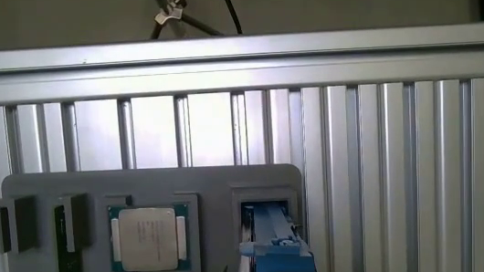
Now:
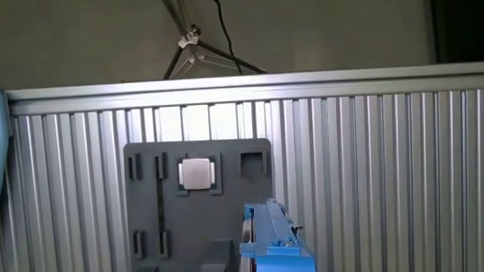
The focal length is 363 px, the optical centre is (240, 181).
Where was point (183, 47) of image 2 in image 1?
[161, 22]
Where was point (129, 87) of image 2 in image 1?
[14, 59]
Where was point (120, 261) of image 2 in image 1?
out of view
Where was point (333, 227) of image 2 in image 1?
out of view
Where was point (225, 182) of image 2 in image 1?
[209, 253]
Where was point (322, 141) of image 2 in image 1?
[403, 168]
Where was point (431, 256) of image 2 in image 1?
out of view
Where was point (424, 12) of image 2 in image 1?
out of view
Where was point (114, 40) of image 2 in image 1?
[81, 22]
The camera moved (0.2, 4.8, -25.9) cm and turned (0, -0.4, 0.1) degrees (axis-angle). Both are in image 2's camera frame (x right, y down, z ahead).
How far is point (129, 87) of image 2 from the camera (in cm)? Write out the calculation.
In image 1: (14, 59)
Lens distortion: small
Without the rotation = (14, 59) rotated by (0, 0.4, -0.1) degrees = (17, 60)
Disparity in x = 17 - 129 = -112 px
Pixels from centre = 17 - 240 = -223 px
Depth = (focal length * move right - pixels from centre * move ahead) / disparity = (363 * 0.2 - (-223) * (-25.9)) / (-112) = (72.6 - 5775.7) / (-112) = -5703.1 / (-112) = 50.9 cm
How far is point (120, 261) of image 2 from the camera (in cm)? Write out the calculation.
In image 1: out of view, so can't triangulate
Depth by eye ~ 52.1 cm
